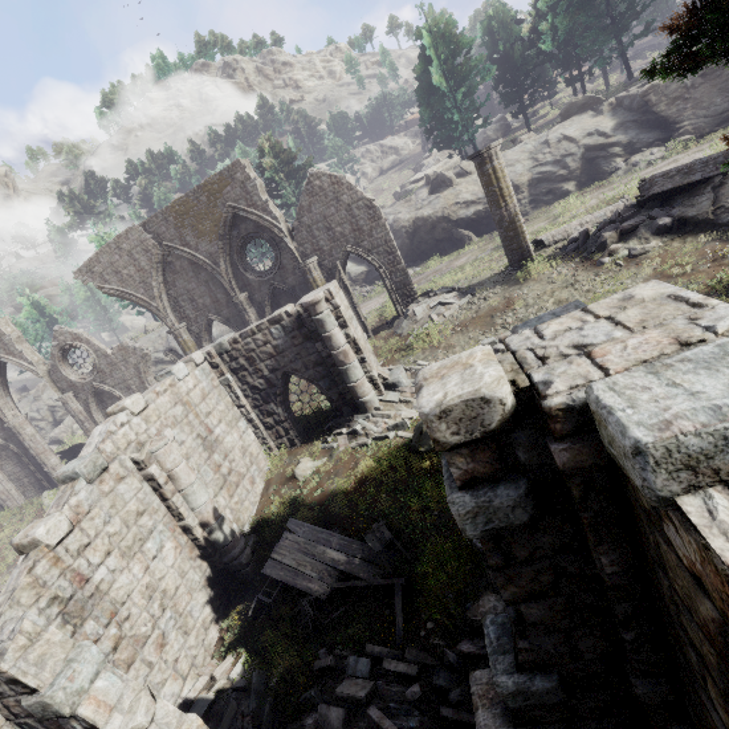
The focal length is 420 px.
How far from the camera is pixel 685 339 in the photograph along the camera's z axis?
8.83 ft

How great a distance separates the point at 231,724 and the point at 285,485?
21.7ft

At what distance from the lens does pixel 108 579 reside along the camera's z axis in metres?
8.17

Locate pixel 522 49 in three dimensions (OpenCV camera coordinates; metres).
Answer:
(14.14, -28.34, 40.21)

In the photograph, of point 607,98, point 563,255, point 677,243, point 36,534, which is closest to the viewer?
point 36,534

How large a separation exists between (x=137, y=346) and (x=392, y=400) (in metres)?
15.4

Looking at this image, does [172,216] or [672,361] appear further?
[172,216]

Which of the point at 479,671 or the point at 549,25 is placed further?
the point at 549,25

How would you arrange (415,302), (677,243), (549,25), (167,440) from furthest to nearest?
(549,25)
(415,302)
(677,243)
(167,440)

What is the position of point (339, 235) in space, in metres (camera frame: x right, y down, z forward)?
(-1.14, -5.65, 18.82)

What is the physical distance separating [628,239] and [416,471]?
11031mm

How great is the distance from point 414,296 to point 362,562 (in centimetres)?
1248

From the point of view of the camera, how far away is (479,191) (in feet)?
98.0

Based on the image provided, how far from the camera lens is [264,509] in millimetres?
13350

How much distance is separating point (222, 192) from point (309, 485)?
1350 cm

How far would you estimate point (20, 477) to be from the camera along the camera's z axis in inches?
972

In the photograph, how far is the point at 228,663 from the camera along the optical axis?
9302 mm

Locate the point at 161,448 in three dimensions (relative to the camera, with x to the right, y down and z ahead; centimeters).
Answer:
(-507, 210, 1018)

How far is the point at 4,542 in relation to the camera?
20797mm

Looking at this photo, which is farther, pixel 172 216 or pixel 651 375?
pixel 172 216

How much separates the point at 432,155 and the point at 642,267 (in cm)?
6192

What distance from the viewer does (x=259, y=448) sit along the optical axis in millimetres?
15128

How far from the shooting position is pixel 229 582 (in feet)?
36.2
